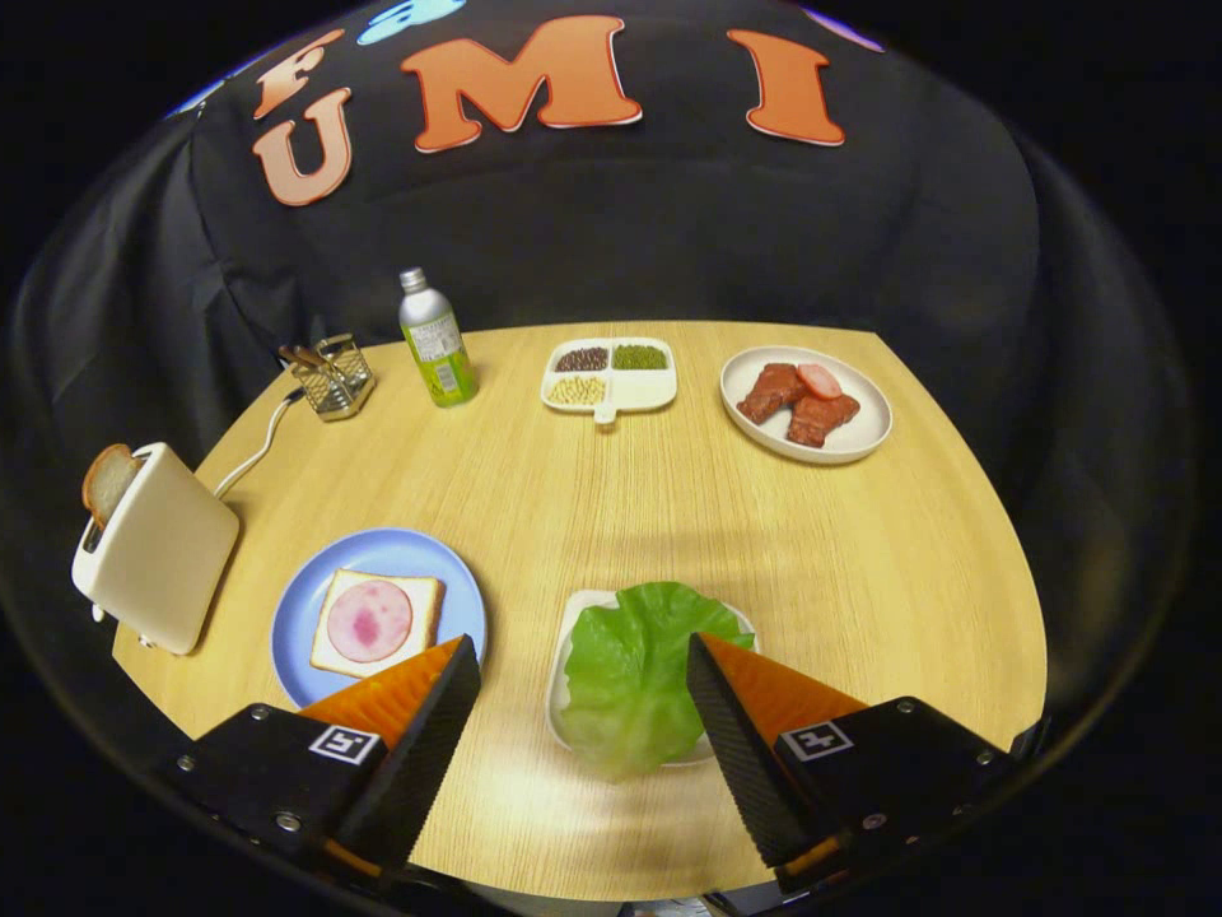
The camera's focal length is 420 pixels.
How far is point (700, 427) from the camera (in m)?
0.42
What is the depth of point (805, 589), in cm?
27.7
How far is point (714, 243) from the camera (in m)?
0.53
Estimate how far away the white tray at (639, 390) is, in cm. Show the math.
Actual size ≈ 16.0 cm
Edge pixels: (542, 381), (676, 381)
Size in the image = 676 - 542 = 134 px
Distance from the camera = focal length * actual size / size in the image = 420 * 16.0 / 134 = 50.1 cm
